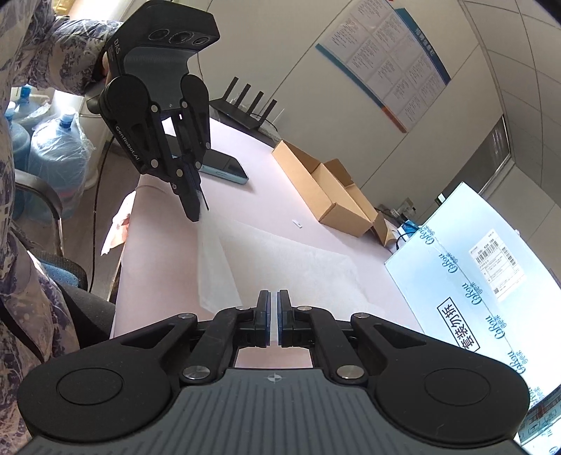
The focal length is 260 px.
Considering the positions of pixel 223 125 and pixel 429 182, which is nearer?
pixel 223 125

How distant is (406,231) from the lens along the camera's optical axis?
0.790 m

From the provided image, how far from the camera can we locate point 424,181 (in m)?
2.479

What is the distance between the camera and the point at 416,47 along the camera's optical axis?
1.420 metres

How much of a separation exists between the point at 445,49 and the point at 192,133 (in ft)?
8.102

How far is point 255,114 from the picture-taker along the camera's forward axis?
1.488 metres

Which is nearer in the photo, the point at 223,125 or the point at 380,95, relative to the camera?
the point at 223,125

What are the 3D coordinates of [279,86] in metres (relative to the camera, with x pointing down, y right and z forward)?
(-0.951, 0.052, 1.501)

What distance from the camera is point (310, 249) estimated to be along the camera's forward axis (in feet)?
1.302

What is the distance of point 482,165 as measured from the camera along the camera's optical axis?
8.605 ft

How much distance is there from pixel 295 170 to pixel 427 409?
22.73 inches

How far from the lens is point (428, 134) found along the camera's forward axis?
6.706ft

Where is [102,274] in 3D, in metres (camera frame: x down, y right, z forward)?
(0.163, -0.680, 0.883)

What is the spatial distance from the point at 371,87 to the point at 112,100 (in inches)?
77.52

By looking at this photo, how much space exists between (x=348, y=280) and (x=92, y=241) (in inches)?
41.59

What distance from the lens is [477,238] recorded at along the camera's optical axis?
406 millimetres

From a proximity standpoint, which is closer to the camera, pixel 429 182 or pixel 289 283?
pixel 289 283
